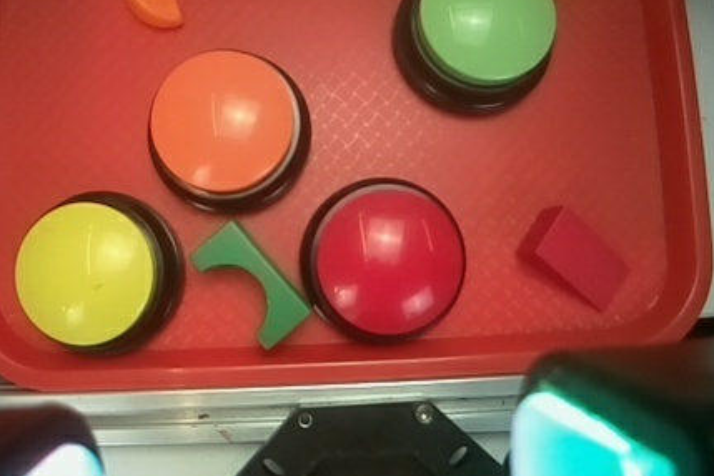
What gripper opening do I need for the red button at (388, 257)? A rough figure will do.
0.08m
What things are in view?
Four push buttons, some toy blocks, a tray and gripper parts.
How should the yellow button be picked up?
Grip its black base from the sides.
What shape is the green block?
It is an arch, like a rectangle with a half-circle cut out of one side.
